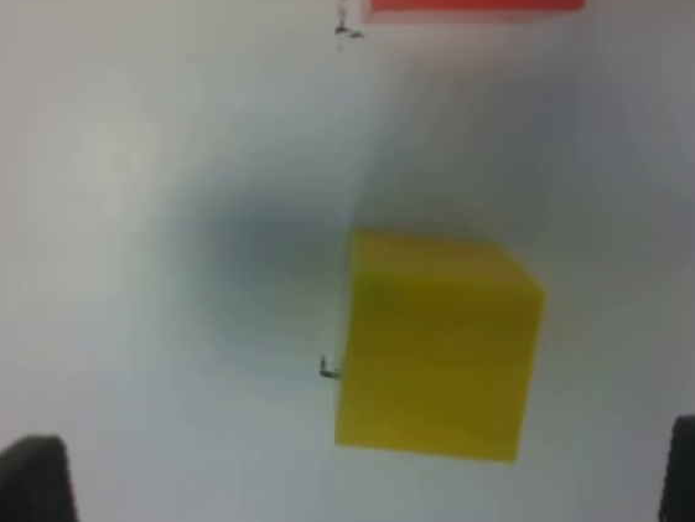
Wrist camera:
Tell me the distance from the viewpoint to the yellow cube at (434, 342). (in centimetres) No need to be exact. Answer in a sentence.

From where the picture was taken, the yellow cube at (434, 342) is about 15 centimetres away.

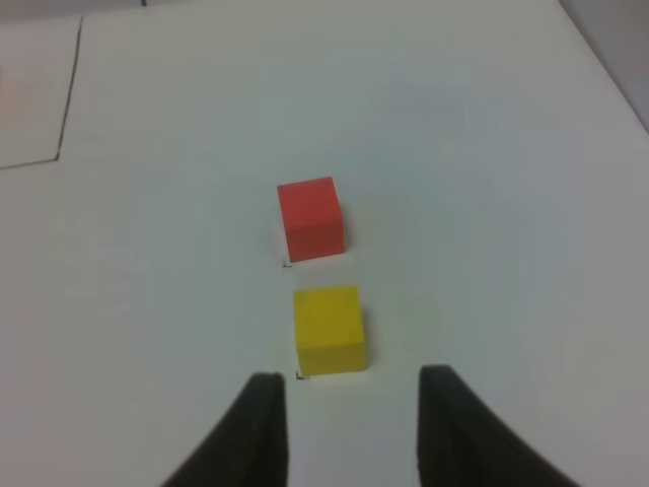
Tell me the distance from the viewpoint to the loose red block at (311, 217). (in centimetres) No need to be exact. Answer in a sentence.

From where the picture was taken, the loose red block at (311, 217) is about 41 centimetres away.

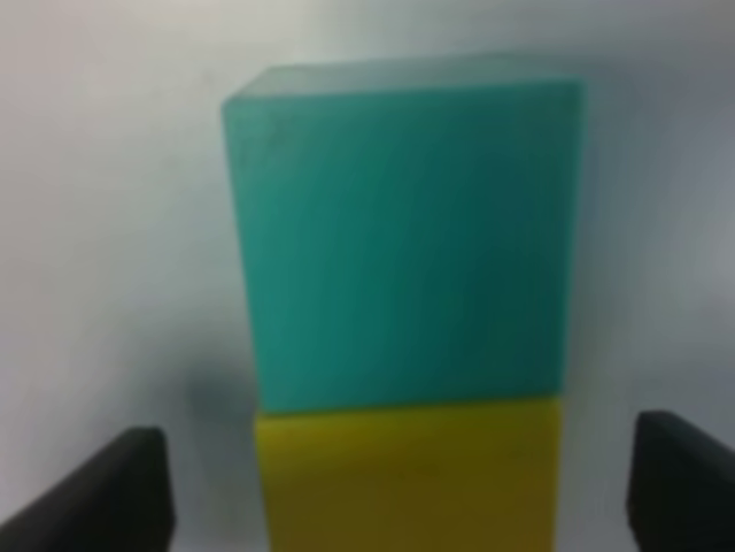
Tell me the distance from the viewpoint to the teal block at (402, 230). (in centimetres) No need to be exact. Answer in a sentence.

From where the picture was taken, the teal block at (402, 230) is about 9 centimetres away.

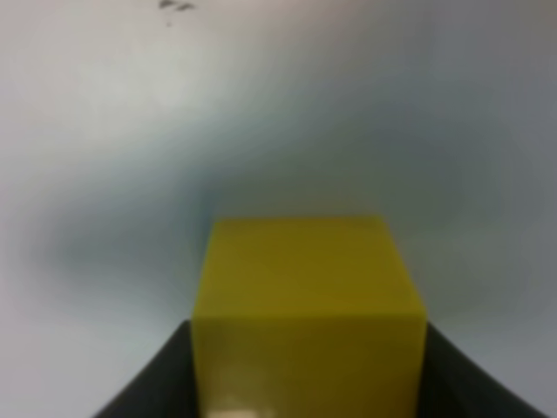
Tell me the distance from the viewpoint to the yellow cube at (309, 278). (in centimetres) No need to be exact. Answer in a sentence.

From where the picture was taken, the yellow cube at (309, 278) is about 10 centimetres away.

